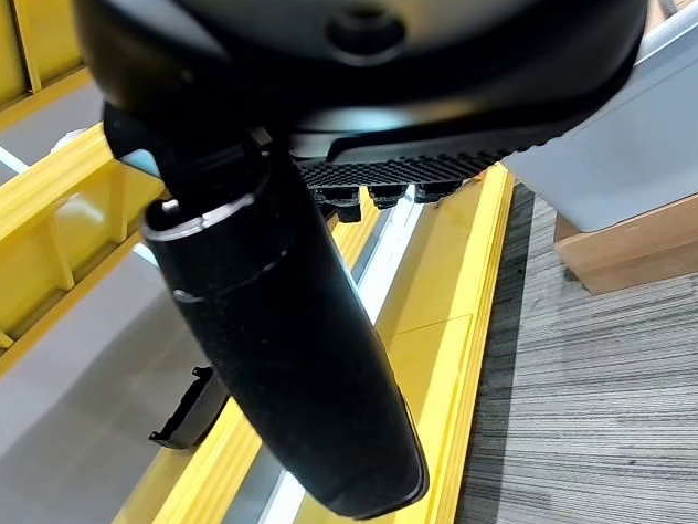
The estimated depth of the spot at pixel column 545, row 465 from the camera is 67.7 cm.
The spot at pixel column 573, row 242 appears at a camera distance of 73.1 cm.
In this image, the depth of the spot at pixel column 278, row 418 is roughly 6.7 cm.
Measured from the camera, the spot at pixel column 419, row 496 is 8.6 cm away.
